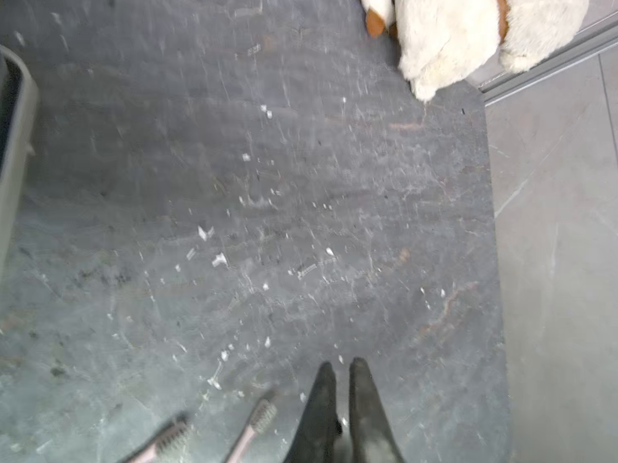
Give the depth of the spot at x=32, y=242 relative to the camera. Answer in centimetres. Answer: 19.6 centimetres.
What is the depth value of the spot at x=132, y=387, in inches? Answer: 8.4 inches.
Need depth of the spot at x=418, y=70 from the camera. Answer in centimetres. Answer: 35.9 centimetres.
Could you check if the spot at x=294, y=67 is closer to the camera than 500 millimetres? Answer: Yep.
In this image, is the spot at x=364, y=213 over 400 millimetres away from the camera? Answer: Nope.
